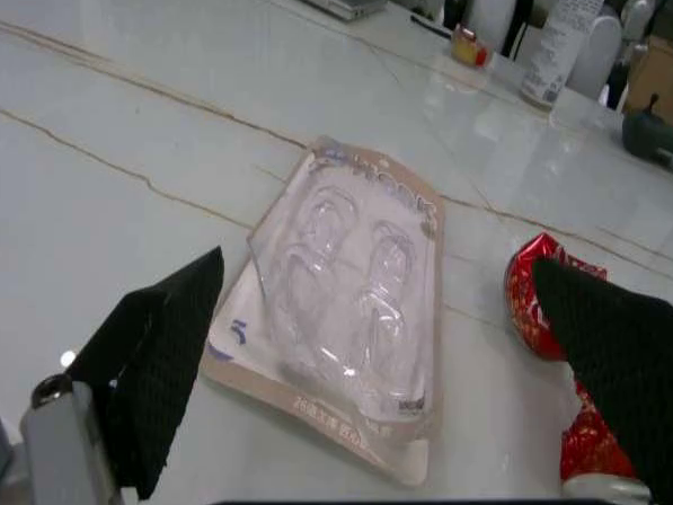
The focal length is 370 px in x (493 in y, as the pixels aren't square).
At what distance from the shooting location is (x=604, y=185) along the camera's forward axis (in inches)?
16.11

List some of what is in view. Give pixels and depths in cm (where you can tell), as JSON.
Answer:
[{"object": "package", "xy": [350, 306], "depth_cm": 19.8}, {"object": "red wrapper", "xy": [525, 293]}]

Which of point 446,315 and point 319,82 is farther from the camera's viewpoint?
point 319,82

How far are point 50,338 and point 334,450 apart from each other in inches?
4.87

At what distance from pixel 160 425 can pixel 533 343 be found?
190 mm

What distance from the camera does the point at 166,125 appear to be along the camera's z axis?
0.881 ft

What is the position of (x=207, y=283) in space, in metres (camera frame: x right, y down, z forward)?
(-0.037, 0.007, 0.106)

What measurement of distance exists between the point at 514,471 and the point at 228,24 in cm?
43.9

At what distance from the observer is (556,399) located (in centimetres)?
19.6

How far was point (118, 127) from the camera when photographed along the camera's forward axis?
253mm

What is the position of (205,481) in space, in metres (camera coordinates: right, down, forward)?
(-0.048, 0.063, 0.133)

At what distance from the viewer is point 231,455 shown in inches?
5.52

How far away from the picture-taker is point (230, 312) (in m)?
0.177

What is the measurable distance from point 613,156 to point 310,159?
1.455 ft

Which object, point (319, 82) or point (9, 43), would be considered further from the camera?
point (319, 82)

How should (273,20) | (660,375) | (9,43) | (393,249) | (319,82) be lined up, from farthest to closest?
(273,20) > (319,82) > (9,43) > (393,249) > (660,375)

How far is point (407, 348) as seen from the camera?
7.44 inches

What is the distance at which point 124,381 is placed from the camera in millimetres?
68
